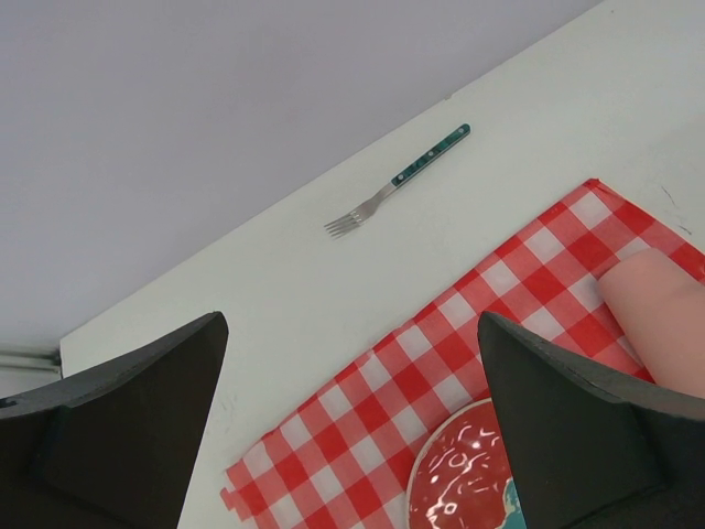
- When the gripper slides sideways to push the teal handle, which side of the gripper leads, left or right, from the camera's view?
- right
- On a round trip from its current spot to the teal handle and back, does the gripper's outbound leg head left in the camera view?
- no
